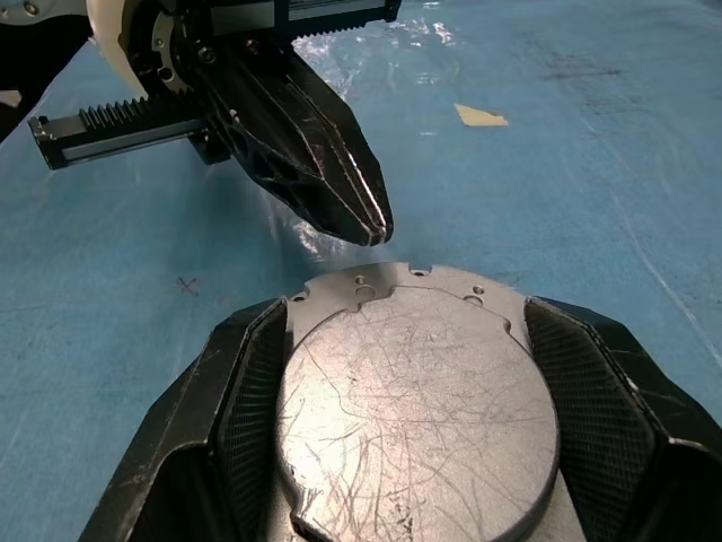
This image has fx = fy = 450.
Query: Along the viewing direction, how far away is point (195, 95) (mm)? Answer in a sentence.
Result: I'd estimate 134 mm.
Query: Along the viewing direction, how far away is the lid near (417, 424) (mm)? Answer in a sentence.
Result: I'd estimate 80 mm.
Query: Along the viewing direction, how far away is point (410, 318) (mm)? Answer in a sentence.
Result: I'd estimate 97 mm.
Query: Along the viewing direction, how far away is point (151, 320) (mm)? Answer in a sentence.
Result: I'd estimate 162 mm.
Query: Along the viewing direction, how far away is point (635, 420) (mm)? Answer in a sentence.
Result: I'd estimate 63 mm.
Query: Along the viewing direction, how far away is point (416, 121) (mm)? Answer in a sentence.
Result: I'd estimate 255 mm.
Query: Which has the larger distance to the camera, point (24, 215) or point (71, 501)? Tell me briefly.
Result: Farther: point (24, 215)
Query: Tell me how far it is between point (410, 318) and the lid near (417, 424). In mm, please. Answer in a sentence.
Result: That's roughly 24 mm.
